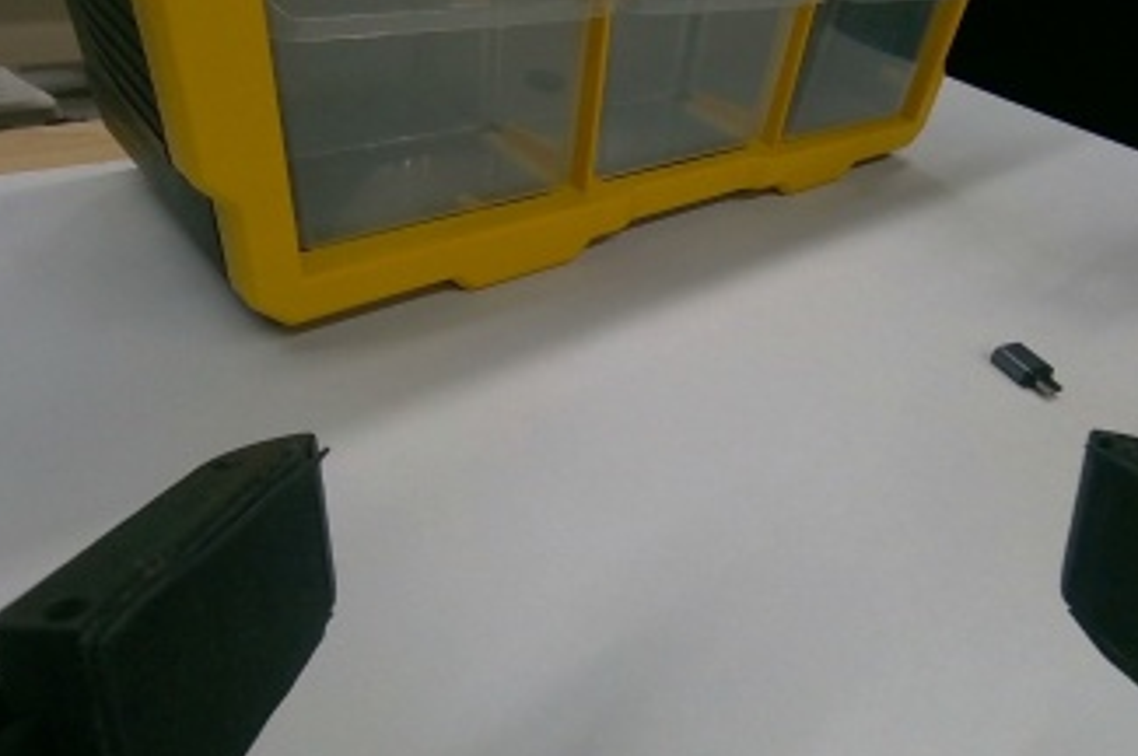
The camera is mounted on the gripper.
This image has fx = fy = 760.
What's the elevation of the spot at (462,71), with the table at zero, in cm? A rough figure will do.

It's 8 centimetres up.

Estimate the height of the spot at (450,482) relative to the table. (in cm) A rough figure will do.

Its height is 0 centimetres.

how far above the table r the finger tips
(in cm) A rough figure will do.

The tips are 8 centimetres up.

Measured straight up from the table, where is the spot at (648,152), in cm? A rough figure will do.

It's 3 centimetres up.

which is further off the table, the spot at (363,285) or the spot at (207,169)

The spot at (207,169) is higher.

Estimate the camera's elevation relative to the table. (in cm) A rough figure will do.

The camera is at 16 centimetres.

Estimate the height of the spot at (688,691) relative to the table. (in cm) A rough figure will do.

It's 0 centimetres up.

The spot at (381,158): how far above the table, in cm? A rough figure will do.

Its height is 5 centimetres.

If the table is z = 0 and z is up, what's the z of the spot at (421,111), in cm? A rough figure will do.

It's 6 centimetres up.

